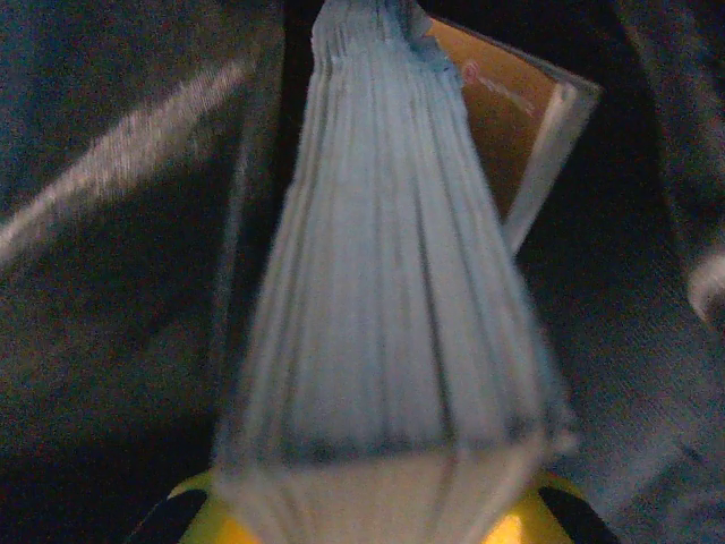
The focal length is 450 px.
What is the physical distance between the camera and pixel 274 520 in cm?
5.8

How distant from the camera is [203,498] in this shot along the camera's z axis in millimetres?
61

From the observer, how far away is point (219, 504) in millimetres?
60

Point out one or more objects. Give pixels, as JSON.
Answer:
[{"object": "book", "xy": [385, 285]}]

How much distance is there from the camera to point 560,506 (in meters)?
0.058

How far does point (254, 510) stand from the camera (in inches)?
2.31
